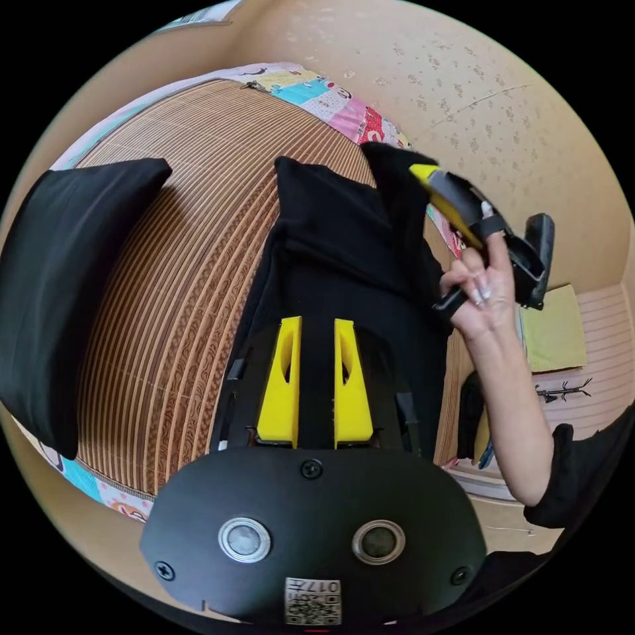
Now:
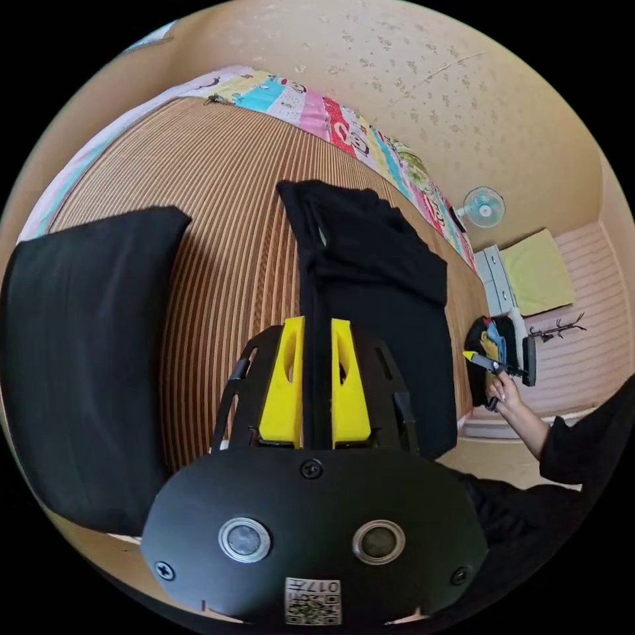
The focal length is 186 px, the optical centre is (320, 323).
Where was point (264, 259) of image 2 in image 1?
[234, 224]
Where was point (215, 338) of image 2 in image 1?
[156, 285]
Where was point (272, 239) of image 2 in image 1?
[252, 208]
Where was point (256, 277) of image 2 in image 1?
[219, 238]
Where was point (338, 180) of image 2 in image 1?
[352, 176]
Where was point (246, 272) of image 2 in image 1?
[211, 231]
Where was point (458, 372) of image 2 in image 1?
[448, 412]
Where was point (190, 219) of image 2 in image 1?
[170, 171]
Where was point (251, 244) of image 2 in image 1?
[228, 208]
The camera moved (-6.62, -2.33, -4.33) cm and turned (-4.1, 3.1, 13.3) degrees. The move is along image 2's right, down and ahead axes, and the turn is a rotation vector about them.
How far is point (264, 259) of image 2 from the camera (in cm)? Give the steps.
In image 1: (234, 224)
Lens distortion: too large to triangulate
Estimated depth ≈ 21.8 cm
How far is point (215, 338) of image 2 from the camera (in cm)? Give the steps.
In image 1: (156, 285)
Lens distortion: too large to triangulate
Estimated depth ≈ 16.9 cm
